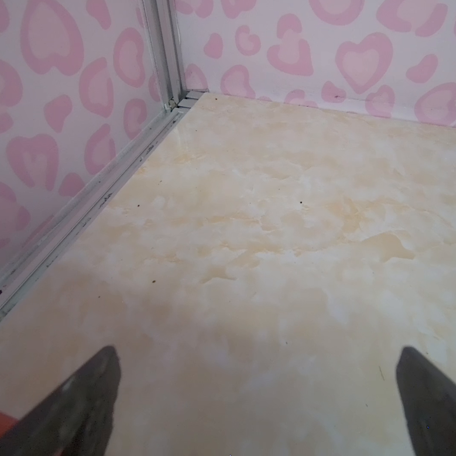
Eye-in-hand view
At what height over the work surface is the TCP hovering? approx. 0.097 m
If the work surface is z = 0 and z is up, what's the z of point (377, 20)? approx. 0.101 m
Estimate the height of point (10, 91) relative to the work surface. approx. 0.083 m
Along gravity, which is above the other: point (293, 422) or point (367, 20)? point (367, 20)
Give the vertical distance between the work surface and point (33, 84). approx. 0.079 m
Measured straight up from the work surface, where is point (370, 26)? approx. 0.094 m
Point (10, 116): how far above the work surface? approx. 0.065 m
